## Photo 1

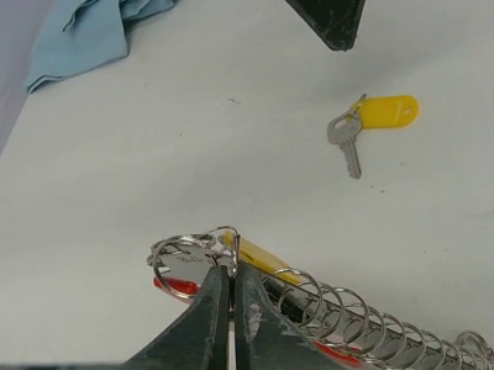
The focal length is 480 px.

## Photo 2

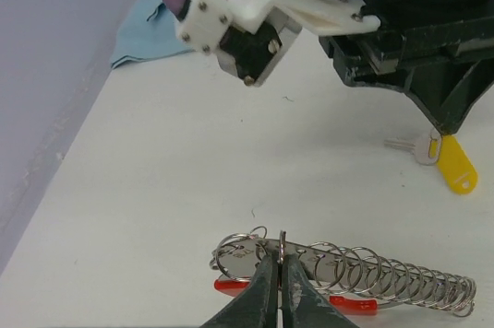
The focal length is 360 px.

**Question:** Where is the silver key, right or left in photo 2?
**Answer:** right

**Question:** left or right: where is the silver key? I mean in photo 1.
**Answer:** right

